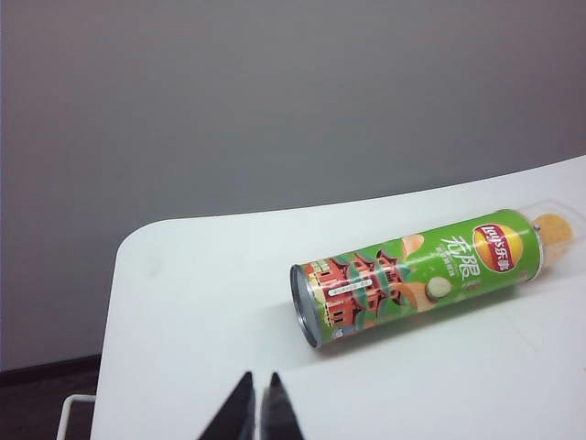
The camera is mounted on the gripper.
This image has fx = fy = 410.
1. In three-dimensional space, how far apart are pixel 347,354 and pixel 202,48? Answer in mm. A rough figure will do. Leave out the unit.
561
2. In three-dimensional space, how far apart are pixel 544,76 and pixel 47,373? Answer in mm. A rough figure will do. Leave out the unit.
1346
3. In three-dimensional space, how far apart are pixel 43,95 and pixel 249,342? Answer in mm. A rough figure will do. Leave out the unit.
580
